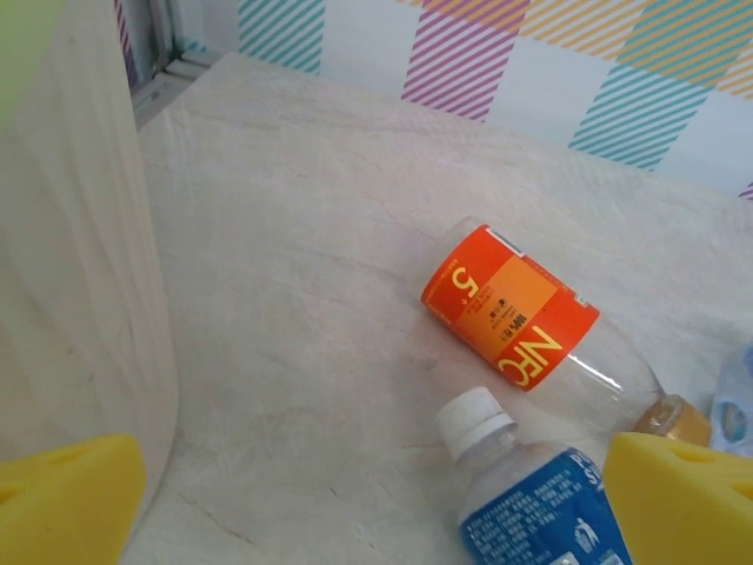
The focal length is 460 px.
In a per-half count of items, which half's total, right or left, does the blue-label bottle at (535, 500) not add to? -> left
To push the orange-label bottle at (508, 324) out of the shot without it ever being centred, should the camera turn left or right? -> left
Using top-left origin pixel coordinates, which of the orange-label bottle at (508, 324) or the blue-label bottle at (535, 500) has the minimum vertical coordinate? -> the orange-label bottle
